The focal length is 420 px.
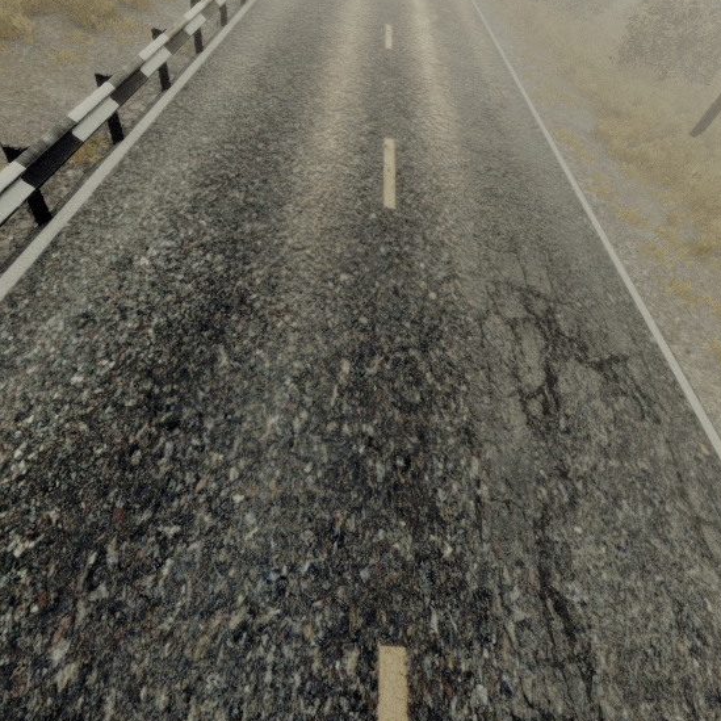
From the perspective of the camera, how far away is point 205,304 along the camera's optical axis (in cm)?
421

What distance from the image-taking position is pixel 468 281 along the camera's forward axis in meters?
5.18

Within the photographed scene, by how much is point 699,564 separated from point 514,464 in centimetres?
171

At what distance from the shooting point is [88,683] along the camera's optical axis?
2249 millimetres

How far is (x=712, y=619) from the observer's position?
3.04 m

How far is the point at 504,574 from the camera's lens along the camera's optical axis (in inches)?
116

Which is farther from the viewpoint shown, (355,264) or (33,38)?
(33,38)

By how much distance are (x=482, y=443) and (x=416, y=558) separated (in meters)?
1.22

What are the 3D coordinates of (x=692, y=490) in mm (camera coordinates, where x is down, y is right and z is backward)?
(1243, 3168, -3821)

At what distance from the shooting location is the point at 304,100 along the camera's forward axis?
7.81 m

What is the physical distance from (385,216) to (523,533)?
430 centimetres

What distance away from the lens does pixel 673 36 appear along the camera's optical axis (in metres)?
13.9

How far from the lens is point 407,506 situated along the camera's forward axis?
3162 mm

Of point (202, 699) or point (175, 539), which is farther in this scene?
point (175, 539)

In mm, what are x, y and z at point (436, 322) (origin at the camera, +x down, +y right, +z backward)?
(-406, 839, -4586)

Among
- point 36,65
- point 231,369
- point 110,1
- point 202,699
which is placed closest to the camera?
point 202,699

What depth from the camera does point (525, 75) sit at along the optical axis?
1279 cm

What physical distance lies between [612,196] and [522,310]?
4.91 m

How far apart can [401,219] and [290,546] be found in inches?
175

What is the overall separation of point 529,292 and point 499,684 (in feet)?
13.9

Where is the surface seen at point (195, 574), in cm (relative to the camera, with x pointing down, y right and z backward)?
(137, -105, -265)

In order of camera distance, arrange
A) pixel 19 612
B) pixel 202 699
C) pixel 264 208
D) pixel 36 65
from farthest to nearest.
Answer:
pixel 36 65
pixel 264 208
pixel 19 612
pixel 202 699
